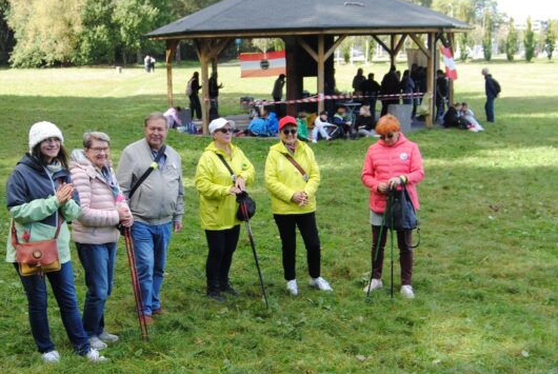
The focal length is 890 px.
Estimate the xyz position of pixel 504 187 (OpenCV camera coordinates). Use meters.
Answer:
(3.79, 0.01, 15.37)

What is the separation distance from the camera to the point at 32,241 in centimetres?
598

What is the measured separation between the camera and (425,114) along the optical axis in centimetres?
2550

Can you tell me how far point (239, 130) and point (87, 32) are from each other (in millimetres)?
44189

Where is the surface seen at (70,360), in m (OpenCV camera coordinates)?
(-1.52, 1.27, 6.32)

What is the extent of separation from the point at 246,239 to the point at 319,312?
3.19 metres

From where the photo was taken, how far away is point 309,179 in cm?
836

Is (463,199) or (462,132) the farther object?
(462,132)

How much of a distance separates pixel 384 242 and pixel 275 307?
1.37m

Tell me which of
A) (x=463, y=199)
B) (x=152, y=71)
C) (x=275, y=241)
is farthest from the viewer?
(x=152, y=71)

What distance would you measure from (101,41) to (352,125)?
150ft

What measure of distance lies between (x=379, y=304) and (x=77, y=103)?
984 inches

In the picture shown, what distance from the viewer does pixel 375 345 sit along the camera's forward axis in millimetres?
7181

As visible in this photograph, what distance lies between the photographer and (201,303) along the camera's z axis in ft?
26.9

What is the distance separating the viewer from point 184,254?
33.7 ft

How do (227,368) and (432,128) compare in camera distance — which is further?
(432,128)

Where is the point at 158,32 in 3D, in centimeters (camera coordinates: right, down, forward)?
(-322, -413, 2369)

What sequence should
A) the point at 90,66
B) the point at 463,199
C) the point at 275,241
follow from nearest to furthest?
1. the point at 275,241
2. the point at 463,199
3. the point at 90,66

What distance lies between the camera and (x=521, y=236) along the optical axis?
1160cm

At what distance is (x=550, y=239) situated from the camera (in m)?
11.4

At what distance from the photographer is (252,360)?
664 cm

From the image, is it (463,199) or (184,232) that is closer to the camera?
(184,232)

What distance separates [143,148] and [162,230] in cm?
72
